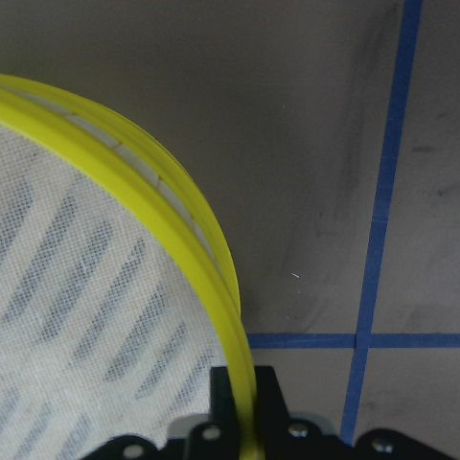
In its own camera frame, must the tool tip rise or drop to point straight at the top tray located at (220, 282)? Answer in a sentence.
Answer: In the camera picture, the jaws need to travel toward the top tray located at (220, 282) by going up.
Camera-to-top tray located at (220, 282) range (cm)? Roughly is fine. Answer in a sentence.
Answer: The z-distance from the camera to the top tray located at (220, 282) is 12 cm.
